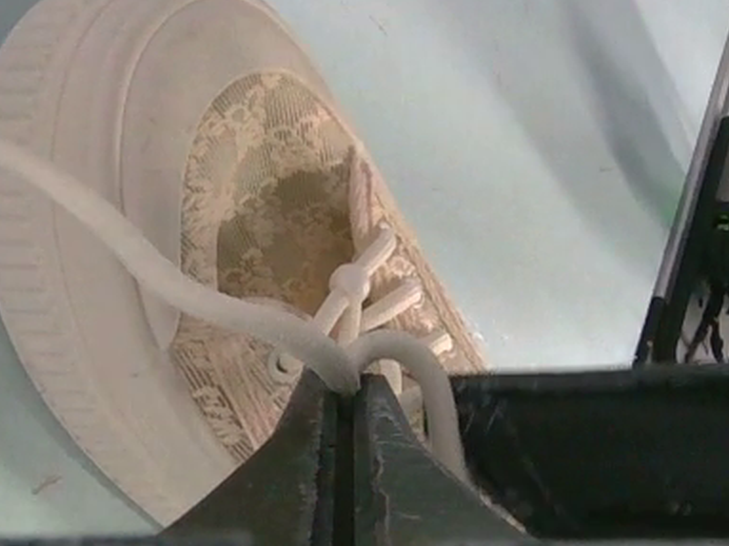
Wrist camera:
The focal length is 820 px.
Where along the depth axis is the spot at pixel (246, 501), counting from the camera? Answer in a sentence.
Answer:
The camera is 86 millimetres from the spot at pixel (246, 501).
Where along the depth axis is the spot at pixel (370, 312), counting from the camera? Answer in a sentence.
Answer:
The camera is 199 millimetres from the spot at pixel (370, 312).
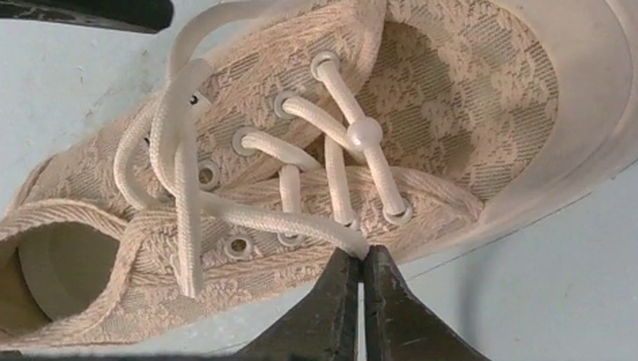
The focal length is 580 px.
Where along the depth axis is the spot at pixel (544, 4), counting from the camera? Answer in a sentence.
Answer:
The camera is 144 millimetres from the spot at pixel (544, 4).
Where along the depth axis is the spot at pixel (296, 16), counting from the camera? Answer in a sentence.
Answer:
The camera is 168 millimetres from the spot at pixel (296, 16).
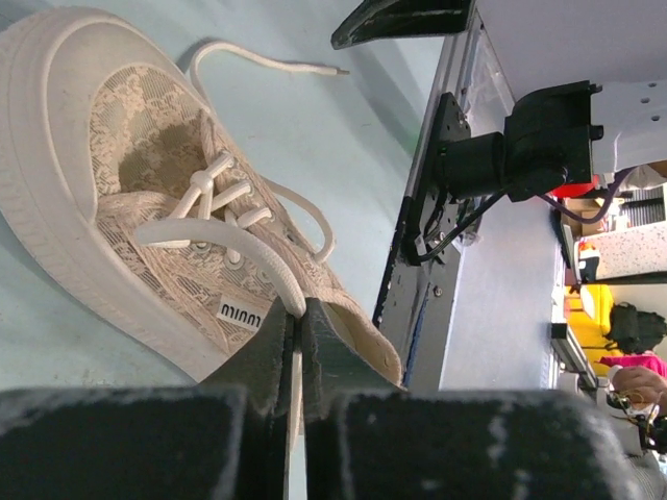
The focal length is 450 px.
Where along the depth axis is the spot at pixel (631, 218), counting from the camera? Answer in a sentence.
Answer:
The camera is 3785 millimetres from the spot at pixel (631, 218).
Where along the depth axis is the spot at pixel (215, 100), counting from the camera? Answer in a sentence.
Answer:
The camera is 267 millimetres from the spot at pixel (215, 100).
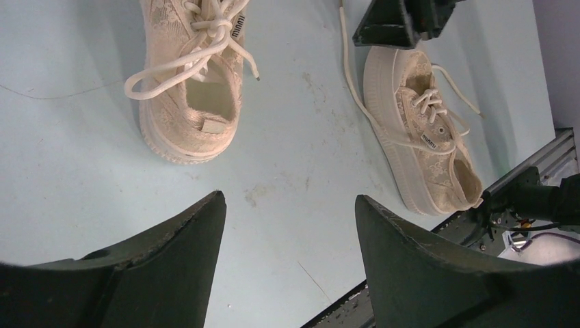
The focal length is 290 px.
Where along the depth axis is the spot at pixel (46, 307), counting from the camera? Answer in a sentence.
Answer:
The camera is 47 millimetres from the spot at pixel (46, 307).
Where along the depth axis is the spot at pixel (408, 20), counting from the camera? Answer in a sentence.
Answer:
The camera is 267 millimetres from the spot at pixel (408, 20).
